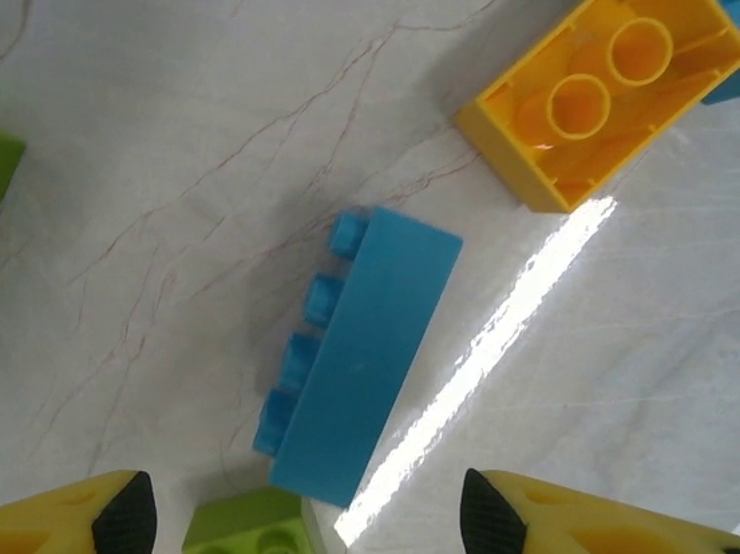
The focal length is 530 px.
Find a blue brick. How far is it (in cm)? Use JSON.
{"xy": [325, 412], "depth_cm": 11.0}
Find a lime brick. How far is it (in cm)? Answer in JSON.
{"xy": [253, 546], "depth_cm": 13.0}
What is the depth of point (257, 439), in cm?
11.6
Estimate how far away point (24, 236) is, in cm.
13.5
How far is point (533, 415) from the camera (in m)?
0.143
